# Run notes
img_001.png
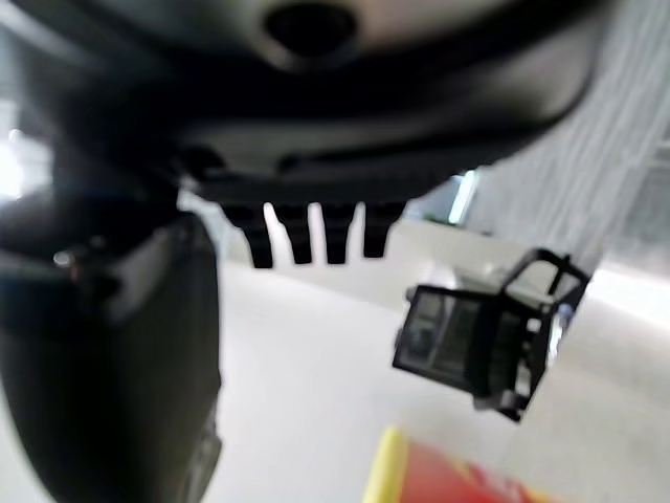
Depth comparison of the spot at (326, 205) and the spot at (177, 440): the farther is the spot at (326, 205).
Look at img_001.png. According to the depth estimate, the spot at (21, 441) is 0.061 metres from the camera.
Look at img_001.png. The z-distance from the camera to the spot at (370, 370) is 1.303 metres.
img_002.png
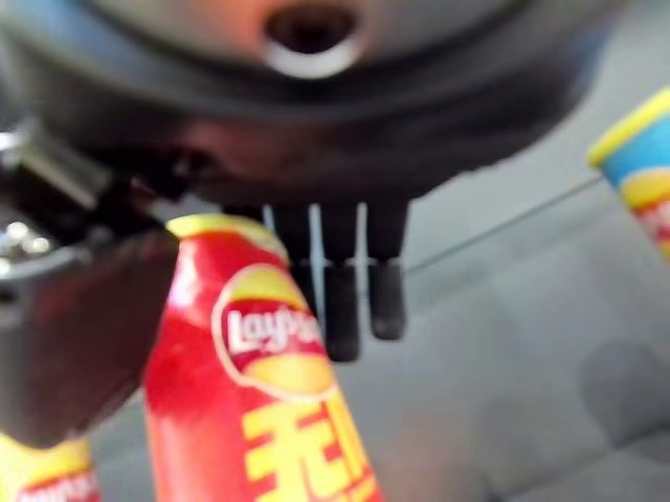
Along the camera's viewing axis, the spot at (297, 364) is 0.087 metres out.
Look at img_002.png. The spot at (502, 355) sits 0.301 metres from the camera.
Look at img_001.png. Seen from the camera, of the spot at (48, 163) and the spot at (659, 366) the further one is the spot at (659, 366).
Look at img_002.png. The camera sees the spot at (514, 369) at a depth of 0.296 metres.
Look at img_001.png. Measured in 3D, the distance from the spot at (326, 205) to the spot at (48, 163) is 0.068 metres.
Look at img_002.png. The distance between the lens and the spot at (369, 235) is 0.121 metres.
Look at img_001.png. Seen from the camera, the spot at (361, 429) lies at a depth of 1.054 metres.
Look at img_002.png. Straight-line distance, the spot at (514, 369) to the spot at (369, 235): 0.259 metres.
